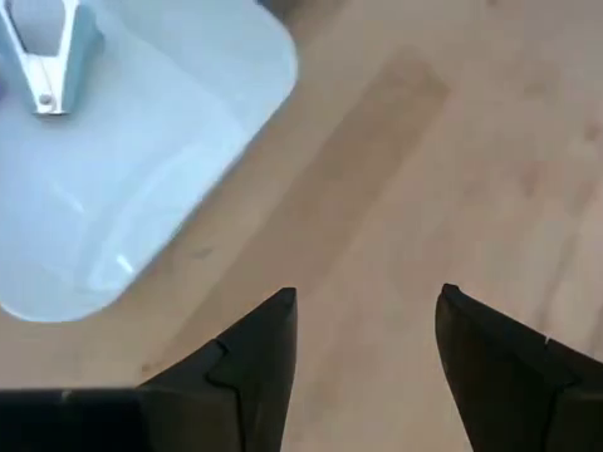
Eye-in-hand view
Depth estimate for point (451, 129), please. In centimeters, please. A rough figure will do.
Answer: 28
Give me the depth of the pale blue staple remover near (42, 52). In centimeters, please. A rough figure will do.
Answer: 21
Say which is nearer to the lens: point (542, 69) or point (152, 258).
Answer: point (152, 258)
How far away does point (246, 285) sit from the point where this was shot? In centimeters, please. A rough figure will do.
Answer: 22
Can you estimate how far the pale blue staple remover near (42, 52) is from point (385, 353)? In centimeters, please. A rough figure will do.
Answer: 24
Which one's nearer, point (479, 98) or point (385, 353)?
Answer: point (385, 353)
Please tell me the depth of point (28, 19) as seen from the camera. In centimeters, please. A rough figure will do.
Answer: 21
